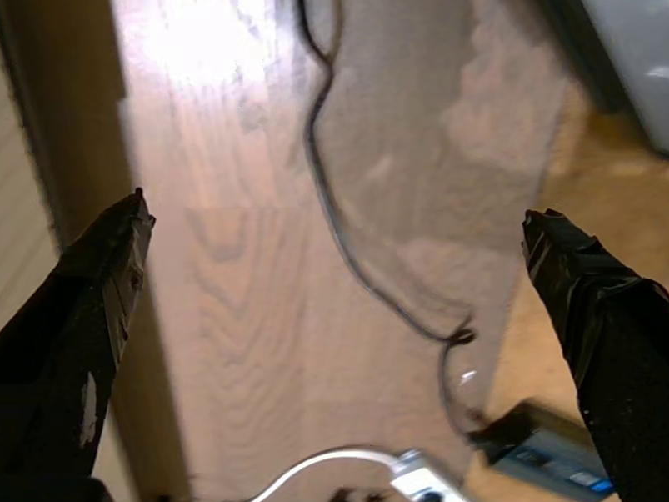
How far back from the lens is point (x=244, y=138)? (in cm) roughly 50.5 centimetres
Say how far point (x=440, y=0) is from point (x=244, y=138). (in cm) roughly 20.4 centimetres
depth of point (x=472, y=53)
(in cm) roughly 47.9 centimetres
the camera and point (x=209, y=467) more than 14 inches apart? yep
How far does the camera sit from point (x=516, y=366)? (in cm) roughly 70.4 centimetres
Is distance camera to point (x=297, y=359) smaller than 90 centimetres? yep
